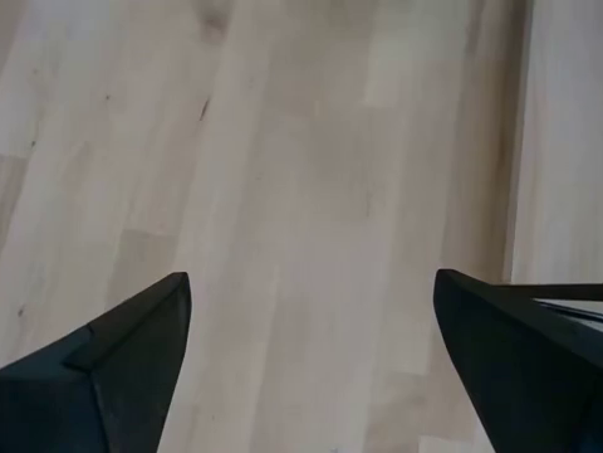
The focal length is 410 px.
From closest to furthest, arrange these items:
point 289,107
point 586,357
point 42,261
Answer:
point 586,357, point 42,261, point 289,107

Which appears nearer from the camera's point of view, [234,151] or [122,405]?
[122,405]

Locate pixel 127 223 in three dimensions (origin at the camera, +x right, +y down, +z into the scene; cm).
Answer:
(-15.1, -0.3, 34.2)

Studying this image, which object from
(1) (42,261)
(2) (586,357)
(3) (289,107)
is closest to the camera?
(2) (586,357)

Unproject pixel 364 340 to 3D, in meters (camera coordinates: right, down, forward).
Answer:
(0.054, 0.099, 0.359)

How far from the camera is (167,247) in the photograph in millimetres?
344

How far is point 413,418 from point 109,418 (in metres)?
0.343

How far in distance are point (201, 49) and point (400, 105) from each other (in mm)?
200

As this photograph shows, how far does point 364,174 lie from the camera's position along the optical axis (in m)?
0.387

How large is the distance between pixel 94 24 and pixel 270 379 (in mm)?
363

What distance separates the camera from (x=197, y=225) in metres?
0.352

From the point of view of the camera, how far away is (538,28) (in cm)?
39.5

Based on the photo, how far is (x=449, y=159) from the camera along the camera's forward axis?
1.327 ft

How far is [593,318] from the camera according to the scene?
352 millimetres

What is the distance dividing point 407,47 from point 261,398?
0.363 meters

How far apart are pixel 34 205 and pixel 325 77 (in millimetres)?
291

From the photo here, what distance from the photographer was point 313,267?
36.3 cm

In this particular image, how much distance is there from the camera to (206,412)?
1.072 feet

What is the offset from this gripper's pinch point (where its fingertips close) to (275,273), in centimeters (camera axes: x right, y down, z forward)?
(-2.5, 2.3, 24.7)

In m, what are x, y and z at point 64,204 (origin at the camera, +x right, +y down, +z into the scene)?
(-0.205, -0.019, 0.336)

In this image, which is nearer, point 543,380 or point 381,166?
point 543,380

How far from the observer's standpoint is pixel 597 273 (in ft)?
1.169

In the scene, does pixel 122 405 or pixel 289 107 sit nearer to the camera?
pixel 122 405

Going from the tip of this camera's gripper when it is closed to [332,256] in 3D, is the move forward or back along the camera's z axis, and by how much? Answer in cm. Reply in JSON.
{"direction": "forward", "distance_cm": 25.8}

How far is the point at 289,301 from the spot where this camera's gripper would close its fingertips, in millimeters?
249

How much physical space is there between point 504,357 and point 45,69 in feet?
1.386

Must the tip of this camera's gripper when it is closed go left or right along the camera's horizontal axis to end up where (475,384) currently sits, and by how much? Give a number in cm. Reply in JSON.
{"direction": "right", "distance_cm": 3.6}
